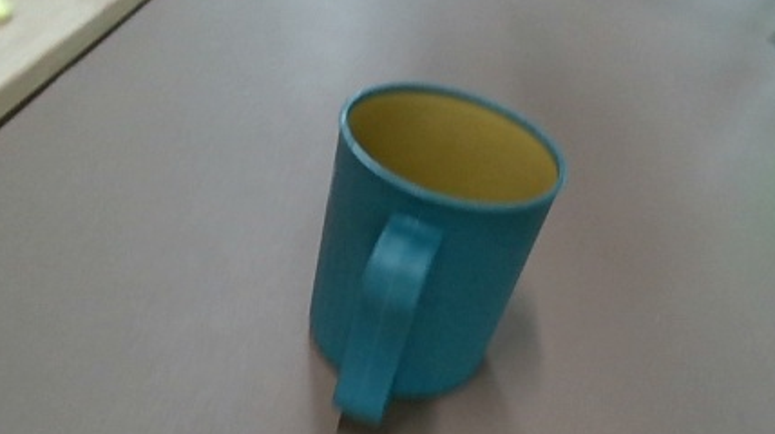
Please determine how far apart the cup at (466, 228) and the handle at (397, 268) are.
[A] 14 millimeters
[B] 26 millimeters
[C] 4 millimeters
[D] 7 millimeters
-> [B] 26 millimeters
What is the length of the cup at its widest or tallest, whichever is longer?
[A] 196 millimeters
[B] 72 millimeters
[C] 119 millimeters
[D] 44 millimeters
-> [C] 119 millimeters
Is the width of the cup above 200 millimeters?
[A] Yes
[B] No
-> [B] No
